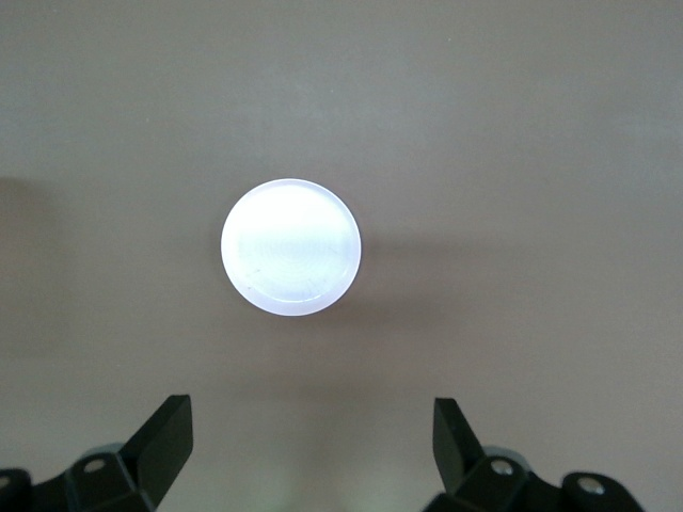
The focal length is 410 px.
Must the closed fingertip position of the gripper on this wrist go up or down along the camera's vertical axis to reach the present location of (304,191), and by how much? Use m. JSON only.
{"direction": "up", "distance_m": 0.146}

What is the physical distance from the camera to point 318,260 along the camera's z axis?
1.851 ft

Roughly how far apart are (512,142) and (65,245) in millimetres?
620

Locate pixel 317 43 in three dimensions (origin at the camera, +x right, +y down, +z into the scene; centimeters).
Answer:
(-3.3, -26.9, 51.4)

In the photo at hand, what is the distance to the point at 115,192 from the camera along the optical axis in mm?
549

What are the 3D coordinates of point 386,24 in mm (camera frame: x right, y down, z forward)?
(53, -291, 511)

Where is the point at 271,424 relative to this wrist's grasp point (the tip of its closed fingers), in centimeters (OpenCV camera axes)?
(-9.8, 19.1, 45.6)

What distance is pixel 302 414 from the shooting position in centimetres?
61.7

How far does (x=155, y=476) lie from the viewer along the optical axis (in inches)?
4.78

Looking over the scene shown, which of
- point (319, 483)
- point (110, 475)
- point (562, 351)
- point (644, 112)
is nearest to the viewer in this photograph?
point (110, 475)

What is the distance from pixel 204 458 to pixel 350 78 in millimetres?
591

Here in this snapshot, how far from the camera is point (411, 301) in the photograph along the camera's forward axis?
58.3 centimetres

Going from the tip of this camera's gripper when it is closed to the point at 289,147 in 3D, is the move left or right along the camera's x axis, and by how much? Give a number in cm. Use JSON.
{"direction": "left", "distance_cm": 6.0}

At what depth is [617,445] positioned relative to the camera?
2.069 ft

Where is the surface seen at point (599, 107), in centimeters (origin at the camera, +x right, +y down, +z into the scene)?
(33.3, -19.7, 53.4)

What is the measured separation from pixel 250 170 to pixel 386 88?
0.206 m

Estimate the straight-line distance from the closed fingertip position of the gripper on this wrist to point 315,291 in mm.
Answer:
410

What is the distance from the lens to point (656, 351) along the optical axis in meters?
0.603

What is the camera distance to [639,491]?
2.121 feet

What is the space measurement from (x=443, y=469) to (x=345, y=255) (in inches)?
16.97

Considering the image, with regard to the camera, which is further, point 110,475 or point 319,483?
point 319,483

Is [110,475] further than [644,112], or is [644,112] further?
[644,112]

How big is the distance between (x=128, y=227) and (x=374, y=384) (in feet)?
1.345

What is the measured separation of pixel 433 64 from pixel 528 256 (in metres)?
0.287

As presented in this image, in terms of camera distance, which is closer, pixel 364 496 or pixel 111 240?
pixel 111 240

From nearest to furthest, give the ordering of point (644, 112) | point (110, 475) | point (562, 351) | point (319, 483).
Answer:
point (110, 475), point (644, 112), point (562, 351), point (319, 483)

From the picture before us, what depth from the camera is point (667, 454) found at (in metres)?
0.634
